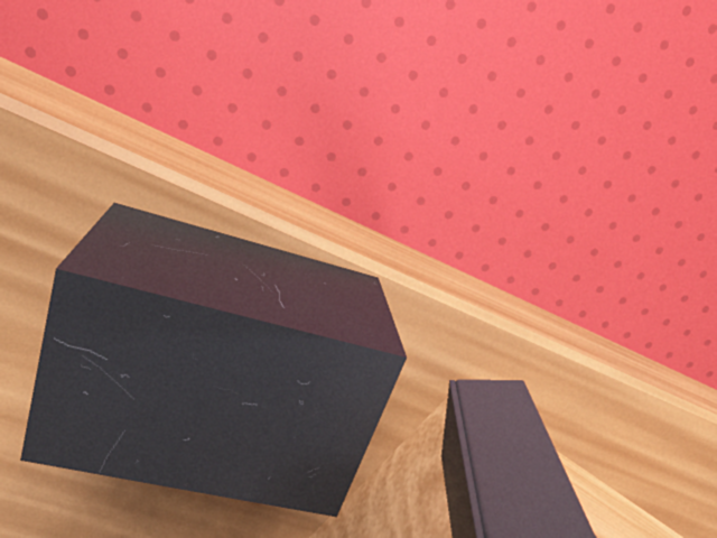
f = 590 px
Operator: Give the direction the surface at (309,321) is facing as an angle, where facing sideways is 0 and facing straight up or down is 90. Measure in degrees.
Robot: 0
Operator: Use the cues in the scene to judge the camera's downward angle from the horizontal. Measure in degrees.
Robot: 66
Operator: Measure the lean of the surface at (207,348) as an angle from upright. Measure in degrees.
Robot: 90
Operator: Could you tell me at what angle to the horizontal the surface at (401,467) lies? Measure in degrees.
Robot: 90
